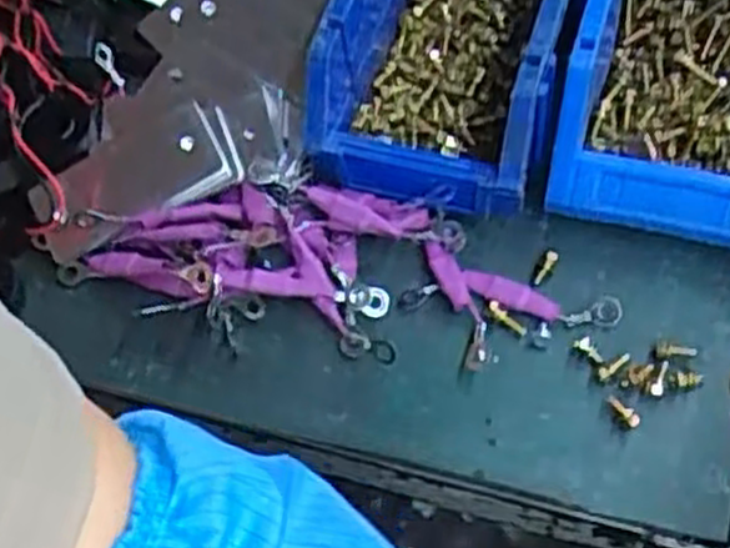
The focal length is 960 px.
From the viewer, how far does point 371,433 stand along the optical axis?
0.402 meters

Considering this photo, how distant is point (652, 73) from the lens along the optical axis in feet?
1.531

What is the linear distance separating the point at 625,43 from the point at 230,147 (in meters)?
0.197

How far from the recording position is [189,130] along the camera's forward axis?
453 millimetres

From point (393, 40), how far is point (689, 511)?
263 millimetres

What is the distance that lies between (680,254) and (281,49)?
216mm

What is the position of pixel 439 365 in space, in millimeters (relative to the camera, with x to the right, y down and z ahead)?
(33, 40, 413)

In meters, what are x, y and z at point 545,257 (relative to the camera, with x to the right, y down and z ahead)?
(0.081, -0.007, 0.429)

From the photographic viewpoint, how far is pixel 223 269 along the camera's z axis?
42.4 cm

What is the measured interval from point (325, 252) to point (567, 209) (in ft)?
0.359

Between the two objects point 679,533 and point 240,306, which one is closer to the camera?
point 679,533

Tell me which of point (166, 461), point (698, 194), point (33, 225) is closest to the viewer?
point (166, 461)

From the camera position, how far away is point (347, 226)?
0.437 m

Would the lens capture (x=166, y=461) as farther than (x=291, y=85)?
No

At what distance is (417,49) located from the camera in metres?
0.481

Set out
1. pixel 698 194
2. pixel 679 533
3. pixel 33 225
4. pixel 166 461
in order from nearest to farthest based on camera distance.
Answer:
pixel 166 461 < pixel 679 533 < pixel 698 194 < pixel 33 225

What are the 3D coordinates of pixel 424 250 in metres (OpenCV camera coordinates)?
(0.028, -0.010, 0.434)

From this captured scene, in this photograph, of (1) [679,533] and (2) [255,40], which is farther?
(2) [255,40]

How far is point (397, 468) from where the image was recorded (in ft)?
1.298

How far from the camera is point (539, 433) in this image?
399mm

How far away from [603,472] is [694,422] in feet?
0.153

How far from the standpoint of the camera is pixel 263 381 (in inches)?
16.68

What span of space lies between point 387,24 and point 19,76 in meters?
0.179
